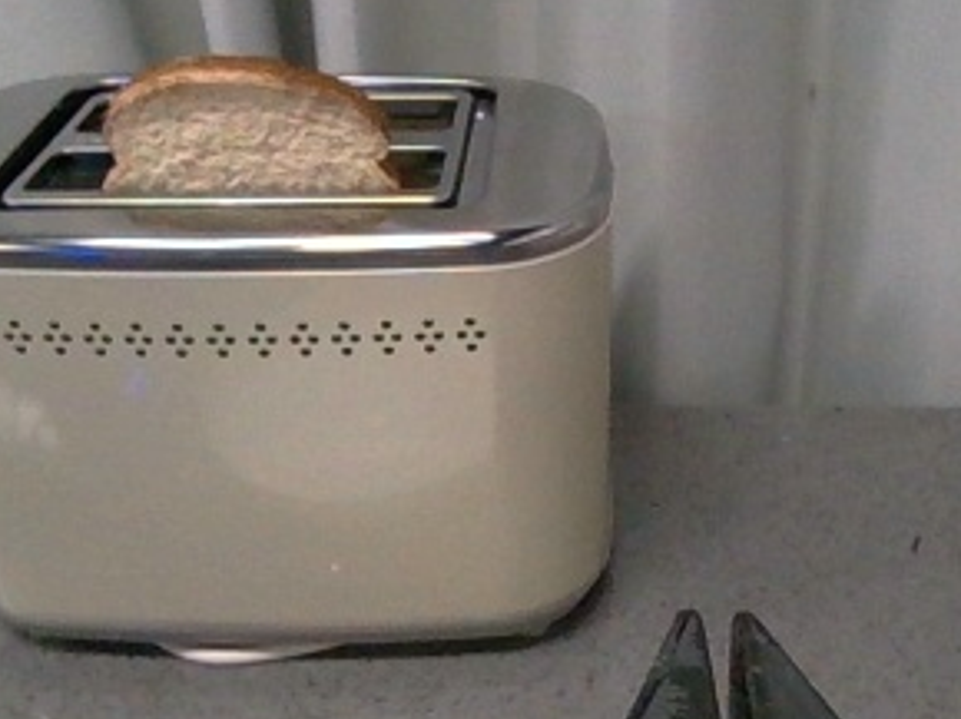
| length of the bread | 9 centimeters |
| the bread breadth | 5 centimeters |
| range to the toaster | 44 centimeters |
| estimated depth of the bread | 42 centimeters |
